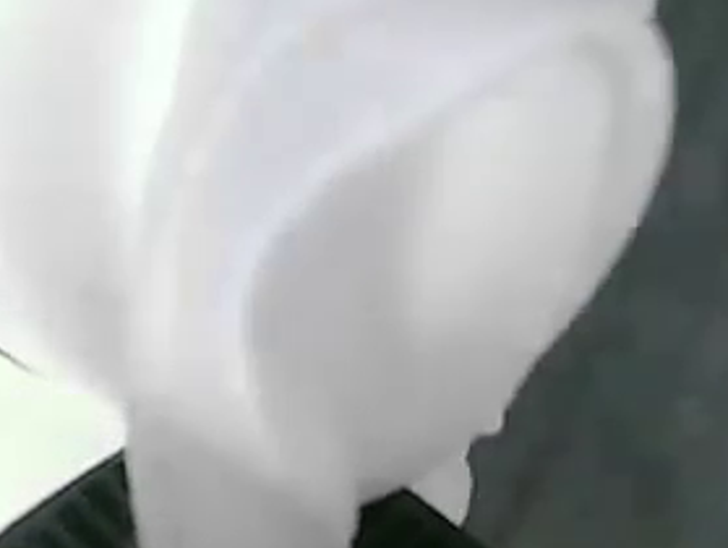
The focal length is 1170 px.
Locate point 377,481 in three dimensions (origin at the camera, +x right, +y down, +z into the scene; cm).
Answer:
(0.1, 2.2, 12.2)

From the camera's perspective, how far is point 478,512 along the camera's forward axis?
167 millimetres

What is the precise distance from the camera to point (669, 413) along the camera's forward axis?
16.3 cm

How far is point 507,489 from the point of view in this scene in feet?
0.54

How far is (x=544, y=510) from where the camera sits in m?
0.17

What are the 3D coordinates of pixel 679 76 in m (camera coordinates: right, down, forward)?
(0.039, -0.024, 0.146)

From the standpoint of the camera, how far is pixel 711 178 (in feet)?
0.49

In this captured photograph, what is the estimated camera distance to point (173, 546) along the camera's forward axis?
117 mm

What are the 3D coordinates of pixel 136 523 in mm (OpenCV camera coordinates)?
(-23, 25, 118)

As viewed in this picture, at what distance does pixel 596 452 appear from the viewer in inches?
6.47

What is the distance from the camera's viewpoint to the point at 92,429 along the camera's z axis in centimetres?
14.3

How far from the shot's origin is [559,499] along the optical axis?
0.547 feet
